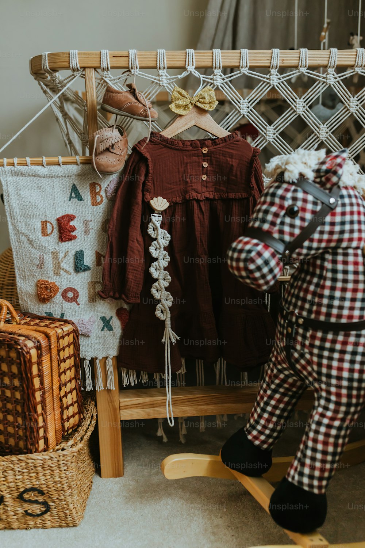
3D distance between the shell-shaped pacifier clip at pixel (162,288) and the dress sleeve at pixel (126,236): 0.4 ft
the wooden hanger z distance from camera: 4.1 ft
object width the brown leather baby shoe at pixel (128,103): 0.2 ft
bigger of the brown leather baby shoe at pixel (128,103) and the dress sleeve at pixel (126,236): the dress sleeve
